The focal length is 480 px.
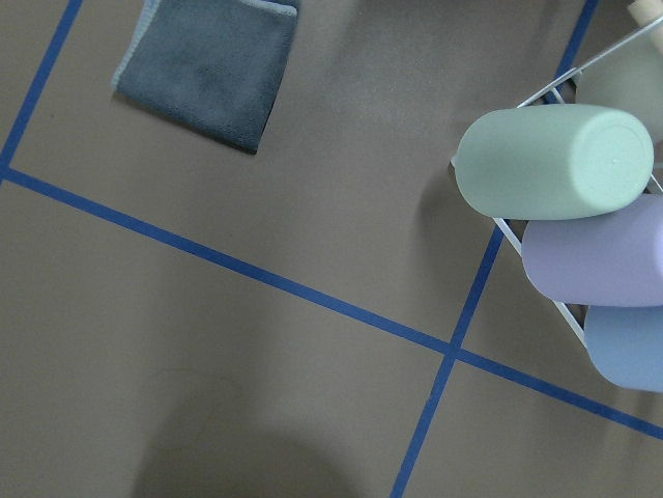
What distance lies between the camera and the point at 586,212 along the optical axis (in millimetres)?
262

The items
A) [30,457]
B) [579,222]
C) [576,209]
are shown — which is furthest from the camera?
[30,457]

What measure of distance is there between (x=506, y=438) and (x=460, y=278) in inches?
5.46

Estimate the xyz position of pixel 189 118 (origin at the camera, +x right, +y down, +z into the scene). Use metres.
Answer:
(-0.115, -0.103, 0.384)

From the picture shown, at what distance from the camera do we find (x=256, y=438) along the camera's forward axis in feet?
1.28

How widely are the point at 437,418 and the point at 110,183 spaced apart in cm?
33.0

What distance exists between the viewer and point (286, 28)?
389mm

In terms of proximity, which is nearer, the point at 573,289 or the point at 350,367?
the point at 573,289

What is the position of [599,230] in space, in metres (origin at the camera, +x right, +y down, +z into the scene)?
(0.157, -0.010, 0.283)

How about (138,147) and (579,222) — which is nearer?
(579,222)

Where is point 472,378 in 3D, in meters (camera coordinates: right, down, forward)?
(0.117, 0.109, 0.400)

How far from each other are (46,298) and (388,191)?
11.44 inches

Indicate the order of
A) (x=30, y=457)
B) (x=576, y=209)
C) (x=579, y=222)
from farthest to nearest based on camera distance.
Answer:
1. (x=30, y=457)
2. (x=579, y=222)
3. (x=576, y=209)

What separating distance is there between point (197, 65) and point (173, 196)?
106 mm

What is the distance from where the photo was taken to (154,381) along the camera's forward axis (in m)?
0.39

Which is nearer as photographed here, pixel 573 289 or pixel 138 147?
pixel 573 289

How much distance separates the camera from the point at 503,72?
407 millimetres

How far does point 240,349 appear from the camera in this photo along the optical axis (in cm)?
39.0

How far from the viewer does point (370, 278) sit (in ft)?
1.30

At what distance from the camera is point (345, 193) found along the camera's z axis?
397 mm

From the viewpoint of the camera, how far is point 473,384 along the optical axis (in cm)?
40.0

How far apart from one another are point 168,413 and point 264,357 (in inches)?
3.50

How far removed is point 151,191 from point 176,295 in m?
0.09
